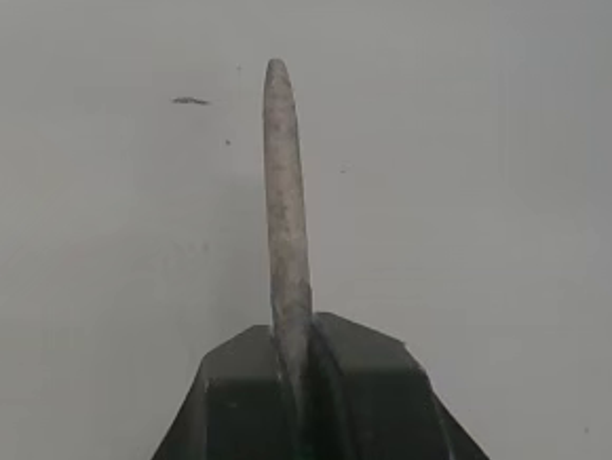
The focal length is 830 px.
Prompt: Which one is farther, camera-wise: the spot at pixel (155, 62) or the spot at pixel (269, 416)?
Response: The spot at pixel (155, 62) is deeper.

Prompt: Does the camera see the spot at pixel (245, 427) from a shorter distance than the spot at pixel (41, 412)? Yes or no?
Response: Yes.

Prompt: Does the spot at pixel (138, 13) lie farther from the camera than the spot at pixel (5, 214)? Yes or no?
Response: Yes.

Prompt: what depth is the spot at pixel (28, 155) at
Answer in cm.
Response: The spot at pixel (28, 155) sits about 14.1 centimetres away.

